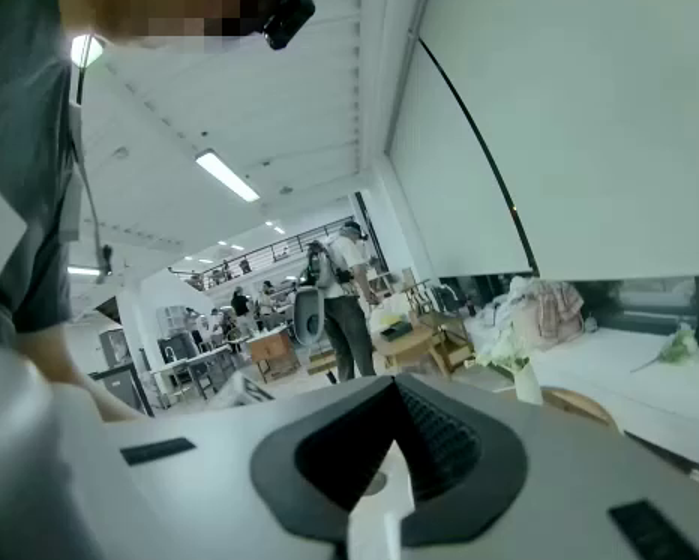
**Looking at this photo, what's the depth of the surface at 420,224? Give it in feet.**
Approximately 8.8 ft

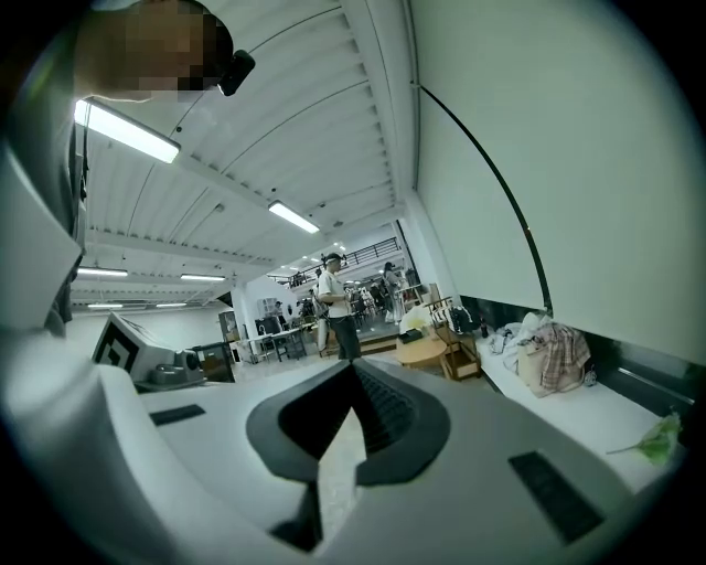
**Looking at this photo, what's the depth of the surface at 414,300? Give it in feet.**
Approximately 12.1 ft

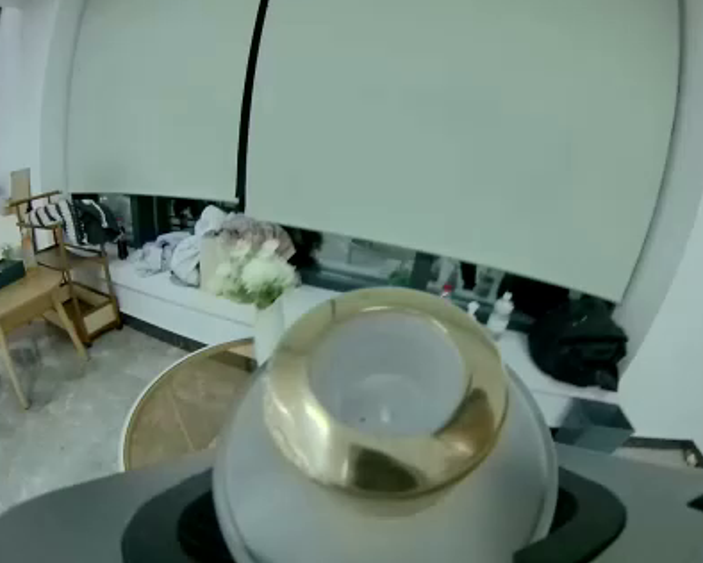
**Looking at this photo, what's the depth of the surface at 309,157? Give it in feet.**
Approximately 3.4 ft

